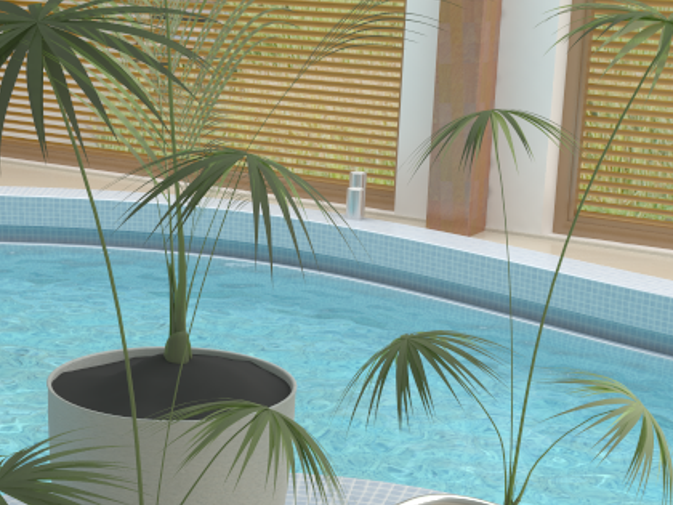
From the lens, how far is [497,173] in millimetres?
9334

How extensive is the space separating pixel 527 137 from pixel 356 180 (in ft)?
3.82

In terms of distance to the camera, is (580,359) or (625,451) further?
(580,359)

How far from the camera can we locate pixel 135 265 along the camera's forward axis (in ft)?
29.9

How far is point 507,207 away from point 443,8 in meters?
1.36

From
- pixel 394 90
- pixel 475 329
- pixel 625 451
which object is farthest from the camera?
pixel 394 90

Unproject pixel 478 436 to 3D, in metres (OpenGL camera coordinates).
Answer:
(0.61, -0.80, -6.17)

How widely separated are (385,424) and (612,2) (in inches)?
164

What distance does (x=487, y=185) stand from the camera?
9.36 meters

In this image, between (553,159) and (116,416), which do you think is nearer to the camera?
(116,416)

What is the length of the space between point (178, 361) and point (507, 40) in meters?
5.89

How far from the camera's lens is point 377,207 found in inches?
396

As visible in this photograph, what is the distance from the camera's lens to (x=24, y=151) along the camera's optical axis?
11.5 metres

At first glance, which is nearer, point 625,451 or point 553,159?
point 625,451

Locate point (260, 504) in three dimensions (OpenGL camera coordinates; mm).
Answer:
(-195, -645, -3622)

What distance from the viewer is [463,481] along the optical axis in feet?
18.5

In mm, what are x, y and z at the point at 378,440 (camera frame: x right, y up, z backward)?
(180, -802, -6066)

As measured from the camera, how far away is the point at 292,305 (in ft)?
27.2

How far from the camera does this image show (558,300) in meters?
7.96

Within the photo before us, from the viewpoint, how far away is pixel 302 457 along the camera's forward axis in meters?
2.90

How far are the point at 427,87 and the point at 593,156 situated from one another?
7.41 metres

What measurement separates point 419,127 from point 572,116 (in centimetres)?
102

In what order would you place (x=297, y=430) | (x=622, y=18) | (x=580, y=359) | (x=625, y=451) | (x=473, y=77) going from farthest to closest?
(x=473, y=77), (x=580, y=359), (x=625, y=451), (x=622, y=18), (x=297, y=430)
